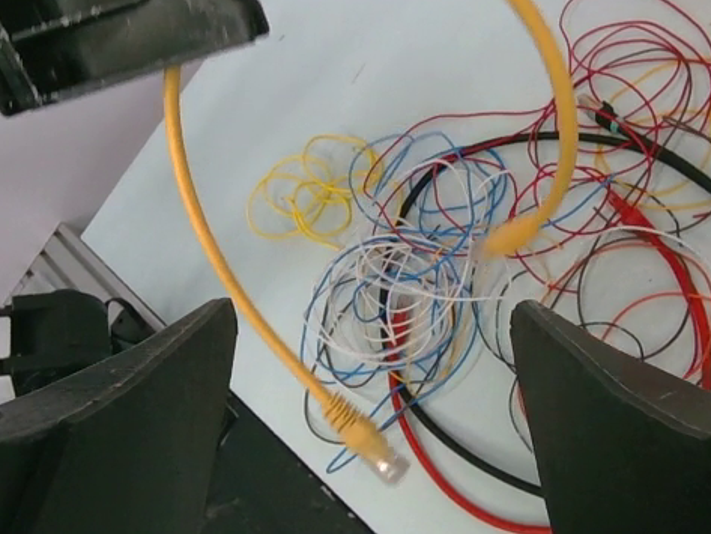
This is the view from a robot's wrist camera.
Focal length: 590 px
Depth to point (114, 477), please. Depth: 85 mm.
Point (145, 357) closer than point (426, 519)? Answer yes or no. yes
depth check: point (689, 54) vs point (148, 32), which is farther Point (689, 54) is the farther one.
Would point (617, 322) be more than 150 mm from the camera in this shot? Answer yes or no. yes
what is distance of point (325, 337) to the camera I'd estimate 483 mm.
